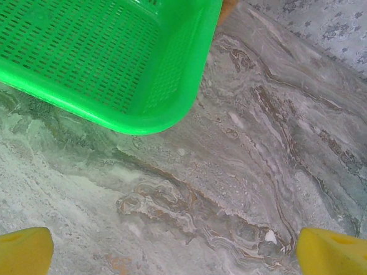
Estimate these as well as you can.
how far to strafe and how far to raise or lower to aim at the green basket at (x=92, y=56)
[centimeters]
10.2 cm to the left and 4.6 cm up.

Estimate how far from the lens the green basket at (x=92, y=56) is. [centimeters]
30.7 cm.

